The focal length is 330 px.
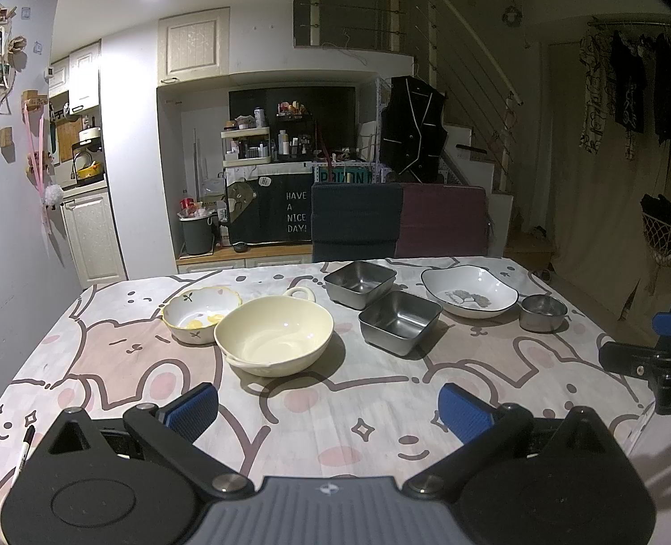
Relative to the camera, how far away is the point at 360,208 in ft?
4.553

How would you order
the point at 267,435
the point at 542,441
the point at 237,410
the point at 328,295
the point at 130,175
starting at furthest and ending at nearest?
the point at 130,175
the point at 328,295
the point at 237,410
the point at 267,435
the point at 542,441

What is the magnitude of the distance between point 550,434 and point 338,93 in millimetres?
2648

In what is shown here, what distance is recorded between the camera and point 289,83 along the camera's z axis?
7.162 ft

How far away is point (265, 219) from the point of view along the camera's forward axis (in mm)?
2297

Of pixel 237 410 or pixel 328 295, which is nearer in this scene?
pixel 237 410

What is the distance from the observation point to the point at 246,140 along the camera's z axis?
213.0 centimetres

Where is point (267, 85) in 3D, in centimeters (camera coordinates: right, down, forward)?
(-49.2, -140.4, 217.4)

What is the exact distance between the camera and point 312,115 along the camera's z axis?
2301mm

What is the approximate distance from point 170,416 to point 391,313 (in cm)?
53.2

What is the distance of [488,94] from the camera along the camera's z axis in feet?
6.709

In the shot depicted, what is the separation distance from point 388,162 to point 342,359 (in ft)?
6.255

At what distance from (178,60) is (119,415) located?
6.975ft

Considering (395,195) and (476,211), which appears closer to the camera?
(395,195)

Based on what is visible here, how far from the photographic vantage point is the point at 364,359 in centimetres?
49.7

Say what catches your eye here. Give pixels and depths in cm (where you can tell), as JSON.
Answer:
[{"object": "black marker", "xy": [26, 444]}, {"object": "small round steel bowl", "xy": [543, 312]}, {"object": "cartoon-print cloth", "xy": [149, 366], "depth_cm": 46.2}, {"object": "white leaf-pattern plate", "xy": [468, 292], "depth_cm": 70.2}, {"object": "small flowered bowl", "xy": [201, 312], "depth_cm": 60.5}, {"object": "cream two-handled bowl", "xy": [275, 333], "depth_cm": 55.6}]

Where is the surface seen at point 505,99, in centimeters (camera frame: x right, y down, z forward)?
(128.7, -135.3, 206.9)

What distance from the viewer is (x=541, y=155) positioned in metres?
2.492
